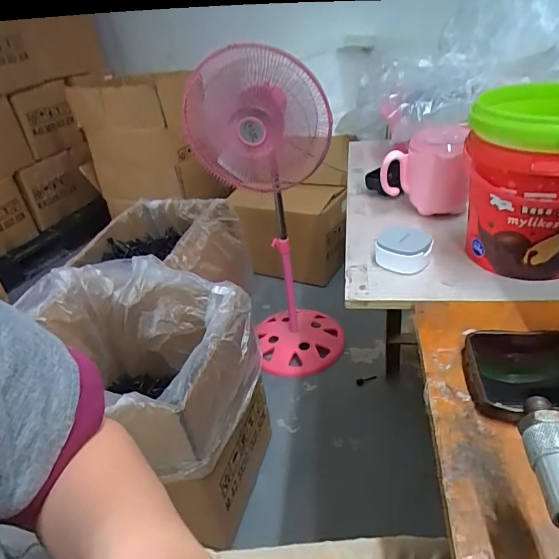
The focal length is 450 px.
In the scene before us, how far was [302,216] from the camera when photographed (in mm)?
1664

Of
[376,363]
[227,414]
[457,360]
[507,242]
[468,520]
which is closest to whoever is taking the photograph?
[468,520]

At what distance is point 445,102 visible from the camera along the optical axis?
1.766ft

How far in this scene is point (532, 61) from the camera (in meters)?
0.603

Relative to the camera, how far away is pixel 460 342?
36.0cm

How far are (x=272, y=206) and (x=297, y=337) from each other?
45.1 centimetres

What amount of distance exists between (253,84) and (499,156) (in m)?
0.823

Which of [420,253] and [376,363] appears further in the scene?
[376,363]

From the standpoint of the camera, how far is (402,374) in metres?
1.245

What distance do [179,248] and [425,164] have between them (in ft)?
2.425

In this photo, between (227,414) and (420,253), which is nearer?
(420,253)

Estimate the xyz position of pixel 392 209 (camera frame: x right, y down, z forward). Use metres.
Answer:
(0.147, -0.091, 0.582)

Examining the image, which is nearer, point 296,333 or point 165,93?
point 296,333

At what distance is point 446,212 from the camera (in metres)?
0.552

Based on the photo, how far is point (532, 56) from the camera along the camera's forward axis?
23.66 inches

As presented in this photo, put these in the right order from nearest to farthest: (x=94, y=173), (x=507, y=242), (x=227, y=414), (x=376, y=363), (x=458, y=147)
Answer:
(x=507, y=242), (x=458, y=147), (x=227, y=414), (x=376, y=363), (x=94, y=173)

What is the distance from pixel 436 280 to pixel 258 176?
2.509 feet

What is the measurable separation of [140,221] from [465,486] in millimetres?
1323

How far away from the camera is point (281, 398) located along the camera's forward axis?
1.313 meters

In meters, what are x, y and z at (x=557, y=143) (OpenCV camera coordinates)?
(0.211, -0.104, 0.339)

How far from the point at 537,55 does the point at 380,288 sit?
16.79 inches

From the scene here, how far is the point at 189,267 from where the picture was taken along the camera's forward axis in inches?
43.41

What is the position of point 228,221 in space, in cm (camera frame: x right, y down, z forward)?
(-15.5, -17.7, 135.3)
